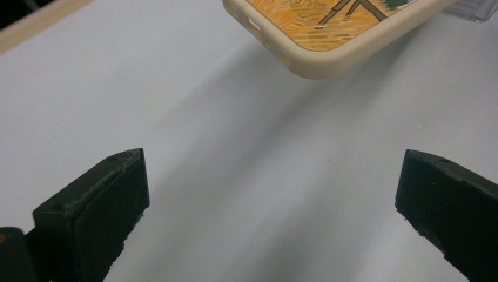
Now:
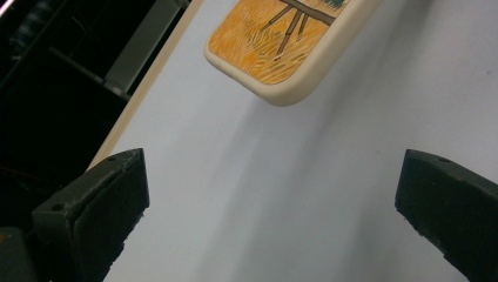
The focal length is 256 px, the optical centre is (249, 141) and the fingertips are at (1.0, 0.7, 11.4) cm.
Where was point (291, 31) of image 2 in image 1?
[339, 8]
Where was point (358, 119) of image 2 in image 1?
[315, 125]
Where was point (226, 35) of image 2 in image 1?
out of view
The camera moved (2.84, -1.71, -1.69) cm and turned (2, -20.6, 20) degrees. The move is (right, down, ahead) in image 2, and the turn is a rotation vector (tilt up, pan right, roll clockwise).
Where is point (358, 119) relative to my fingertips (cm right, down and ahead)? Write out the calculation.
In image 1: (315, 125)
Lens distortion: small
Corrected for the turn = (315, 125) rotated by (-2, 20.6, -20) degrees = (416, 89)
Shift in x = 416 − 358 = 58 px
Pixels from centre = 416 − 249 = 167 px
Depth = (focal length × move right − pixels from centre × move ahead) ÷ shift = (256 × 2.84 − 167 × (-1.69)) ÷ 58 = (727.04 − (-282.23)) ÷ 58 = 1009.27 ÷ 58 = 17.4 cm
Right of the camera = (x − centre x) × depth ÷ focal length = (358 − 249) × 17.4 ÷ 256 = 7.4 cm
Down from the camera = (y − centre y) × depth ÷ focal length = (119 − 141) × 17.4 ÷ 256 = -1.5 cm
Offset = (right, down, depth) − fingertips = (7.4, -1.5, 17.4) − (1.0, 0.7, 11.4) = (6.4, -2.2, 6.0) cm
Would the fingertips close on that exact spot? no
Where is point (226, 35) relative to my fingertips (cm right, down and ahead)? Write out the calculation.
In image 1: out of view, so can't triangulate
Depth ≈ 13.6 cm
Right of the camera = (x − centre x) × depth ÷ focal length = (226 − 249) × 13.6 ÷ 256 = -1.2 cm
Down from the camera = (y − centre y) × depth ÷ focal length = (35 − 141) × 13.6 ÷ 256 = -5.6 cm
Offset = (right, down, depth) − fingertips = (-1.2, -5.6, 13.6) − (1.0, 0.7, 11.4) = (-2.2, -6.3, 2.2) cm
Would the fingertips close on that exact spot? no
